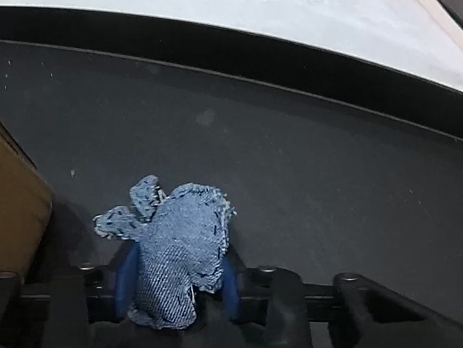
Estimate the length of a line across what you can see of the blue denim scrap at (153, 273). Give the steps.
Actual span ~ 5.1 cm
Edges: (143, 325), (169, 193)
Apparent span = sqrt((169 - 143)**2 + (325 - 193)**2) = 135 px
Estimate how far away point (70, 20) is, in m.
0.23
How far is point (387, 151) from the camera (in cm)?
18.4
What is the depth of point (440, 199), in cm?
16.7
